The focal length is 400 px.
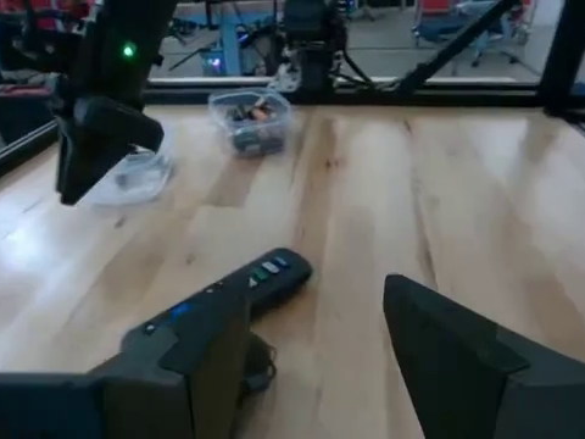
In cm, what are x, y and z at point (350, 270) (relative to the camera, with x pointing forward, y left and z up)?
(31.3, -4.5, -4.0)

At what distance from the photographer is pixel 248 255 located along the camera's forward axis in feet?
1.09

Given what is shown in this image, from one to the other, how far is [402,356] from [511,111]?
617 millimetres

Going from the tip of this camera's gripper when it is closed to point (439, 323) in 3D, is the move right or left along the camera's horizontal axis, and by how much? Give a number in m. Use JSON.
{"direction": "right", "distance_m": 0.021}

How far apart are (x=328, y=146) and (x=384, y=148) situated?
71 millimetres

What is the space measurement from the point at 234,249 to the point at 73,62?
192mm

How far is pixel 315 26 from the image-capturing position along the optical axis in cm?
57.8

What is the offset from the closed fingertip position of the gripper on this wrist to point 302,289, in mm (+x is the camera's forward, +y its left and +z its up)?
(186, 0, -32)

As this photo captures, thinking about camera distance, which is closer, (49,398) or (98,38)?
(49,398)

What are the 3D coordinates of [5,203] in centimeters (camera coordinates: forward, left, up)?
(42.1, 31.3, 1.8)

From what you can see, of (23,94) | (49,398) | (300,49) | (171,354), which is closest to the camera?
(49,398)

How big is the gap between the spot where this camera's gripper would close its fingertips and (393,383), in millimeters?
150

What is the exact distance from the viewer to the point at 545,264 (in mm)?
311

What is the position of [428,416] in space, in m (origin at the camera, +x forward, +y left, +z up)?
(0.083, -0.029, -0.041)

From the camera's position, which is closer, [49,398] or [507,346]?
[49,398]

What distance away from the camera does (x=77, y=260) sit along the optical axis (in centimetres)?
33.5

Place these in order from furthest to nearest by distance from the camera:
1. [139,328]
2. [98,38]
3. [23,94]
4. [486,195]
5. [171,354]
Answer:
[23,94], [486,195], [98,38], [139,328], [171,354]

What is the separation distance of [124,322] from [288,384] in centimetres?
12.6

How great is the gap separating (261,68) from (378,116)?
2.01m

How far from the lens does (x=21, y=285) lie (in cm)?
30.8

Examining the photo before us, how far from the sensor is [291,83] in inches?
25.90

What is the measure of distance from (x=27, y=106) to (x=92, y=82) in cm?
267.6

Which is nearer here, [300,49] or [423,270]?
[423,270]

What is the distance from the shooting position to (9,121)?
2505 mm

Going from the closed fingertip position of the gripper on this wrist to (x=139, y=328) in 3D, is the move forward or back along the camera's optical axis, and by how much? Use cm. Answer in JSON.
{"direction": "forward", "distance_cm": 13.5}

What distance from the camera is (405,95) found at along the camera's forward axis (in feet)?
2.07

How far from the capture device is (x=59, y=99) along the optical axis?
27.1 centimetres
